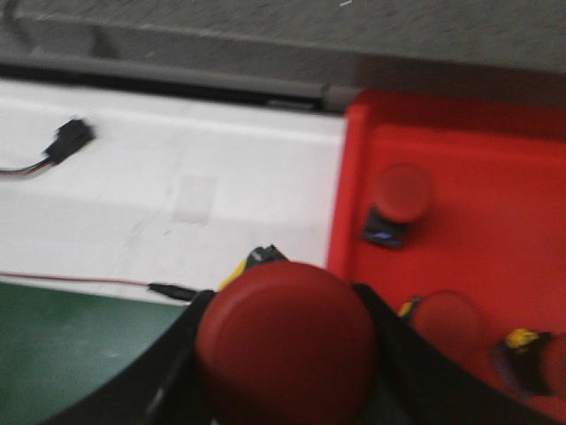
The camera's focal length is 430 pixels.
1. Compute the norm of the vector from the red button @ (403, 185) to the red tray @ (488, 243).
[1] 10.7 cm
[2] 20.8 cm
1
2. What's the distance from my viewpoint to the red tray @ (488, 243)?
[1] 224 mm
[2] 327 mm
2
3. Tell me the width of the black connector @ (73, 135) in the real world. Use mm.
23 mm
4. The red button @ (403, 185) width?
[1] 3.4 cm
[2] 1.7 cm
1
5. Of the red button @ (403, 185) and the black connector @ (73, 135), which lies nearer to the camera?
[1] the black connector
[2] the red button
2
